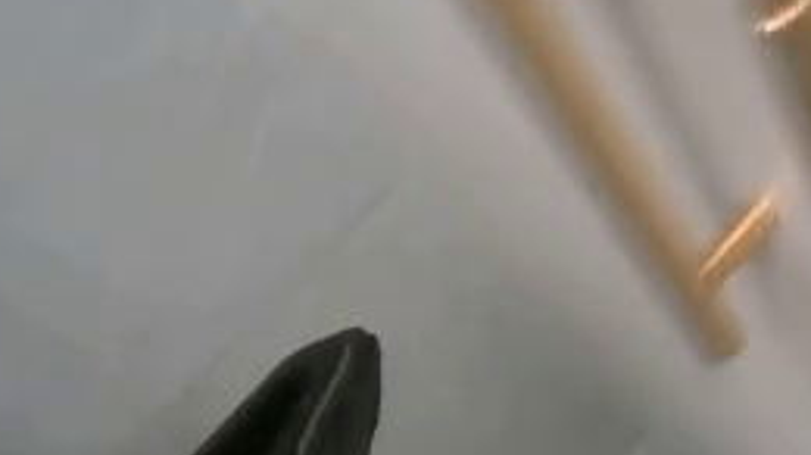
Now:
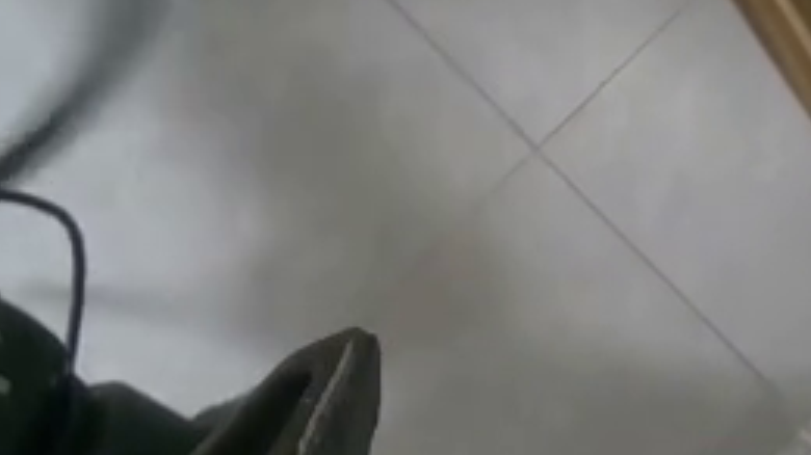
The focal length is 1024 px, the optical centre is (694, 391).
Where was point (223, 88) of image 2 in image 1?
out of view
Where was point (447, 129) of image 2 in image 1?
[51, 412]
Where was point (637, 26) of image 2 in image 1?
[258, 292]
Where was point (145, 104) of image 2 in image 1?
out of view
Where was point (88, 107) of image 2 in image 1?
out of view
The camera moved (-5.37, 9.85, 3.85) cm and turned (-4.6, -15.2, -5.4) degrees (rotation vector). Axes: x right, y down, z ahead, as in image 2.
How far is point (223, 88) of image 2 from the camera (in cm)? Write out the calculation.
Match in image 1: out of view, so can't triangulate
Estimated depth ≈ 58.4 cm
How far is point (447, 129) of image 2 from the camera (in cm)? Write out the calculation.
Match in image 1: (51, 412)
Lens distortion: small
Corrected for the turn = (51, 412) rotated by (4.6, 15.2, 5.4) degrees = (385, 290)
Shift in y = 290 − 129 = 161 px
Pixels from centre = 290 − 391 = -101 px
Depth = (focal length × move down − pixels from centre × move ahead) ÷ shift = (1024 × 9.85 − (-101) × 3.85) ÷ 161 = (10086.4 − (-388.85)) ÷ 161 = 10475.25 ÷ 161 = 65.1 cm
